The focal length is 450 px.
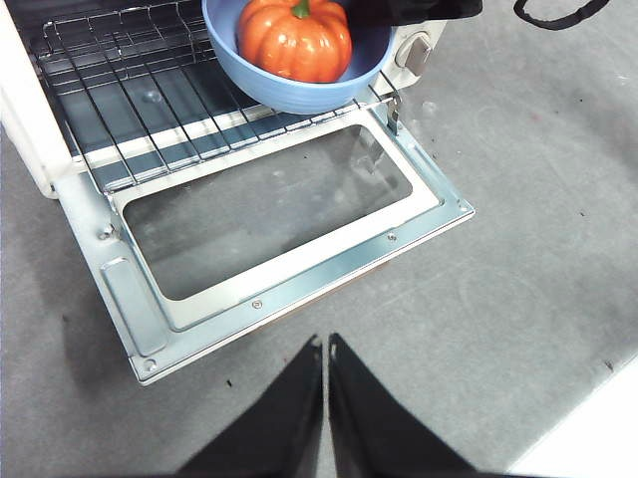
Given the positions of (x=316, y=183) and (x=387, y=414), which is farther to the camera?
(x=316, y=183)

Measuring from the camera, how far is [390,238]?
36.2 cm

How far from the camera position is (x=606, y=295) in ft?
1.418

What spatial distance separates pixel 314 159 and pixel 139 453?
283mm

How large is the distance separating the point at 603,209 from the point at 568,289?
4.84 inches

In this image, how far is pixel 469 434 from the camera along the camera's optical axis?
0.341 meters

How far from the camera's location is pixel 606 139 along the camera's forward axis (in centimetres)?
54.8

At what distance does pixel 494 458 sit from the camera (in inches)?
13.23

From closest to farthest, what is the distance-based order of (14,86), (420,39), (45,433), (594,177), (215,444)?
(215,444), (14,86), (45,433), (420,39), (594,177)

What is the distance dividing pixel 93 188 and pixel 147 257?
6.4 cm

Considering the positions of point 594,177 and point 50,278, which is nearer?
point 50,278

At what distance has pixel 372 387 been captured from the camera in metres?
0.089

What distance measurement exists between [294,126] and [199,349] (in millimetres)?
210

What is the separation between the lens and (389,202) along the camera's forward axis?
17.04 inches

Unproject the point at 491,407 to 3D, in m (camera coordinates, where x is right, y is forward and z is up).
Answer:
(0.129, 0.355, -0.131)

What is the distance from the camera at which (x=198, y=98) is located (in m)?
0.407

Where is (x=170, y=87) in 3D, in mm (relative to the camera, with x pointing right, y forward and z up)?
(-141, 411, 138)

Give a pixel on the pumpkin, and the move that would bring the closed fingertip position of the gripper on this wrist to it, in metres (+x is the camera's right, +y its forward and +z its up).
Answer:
(295, 39), offset (-0.021, 0.175, 0.161)
